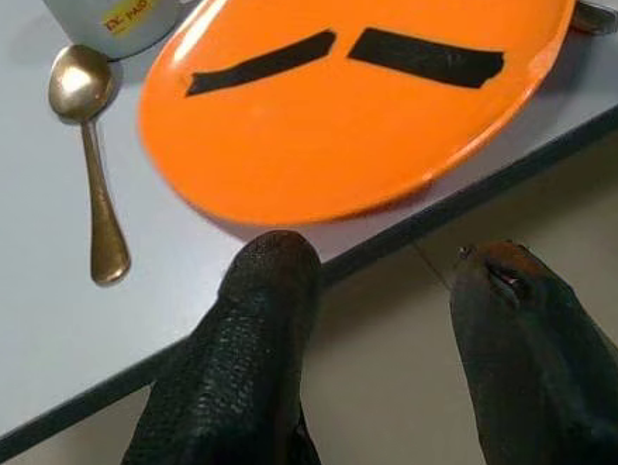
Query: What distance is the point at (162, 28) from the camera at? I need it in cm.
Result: Around 37.8 centimeters
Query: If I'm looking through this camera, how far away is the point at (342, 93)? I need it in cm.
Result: Around 26.4 centimeters
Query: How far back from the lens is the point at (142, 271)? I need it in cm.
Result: Around 26.2 centimeters
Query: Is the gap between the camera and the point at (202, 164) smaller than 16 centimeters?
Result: Nope
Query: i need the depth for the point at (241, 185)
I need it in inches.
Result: Around 9.9 inches
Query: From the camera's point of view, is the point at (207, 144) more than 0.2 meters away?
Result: Yep
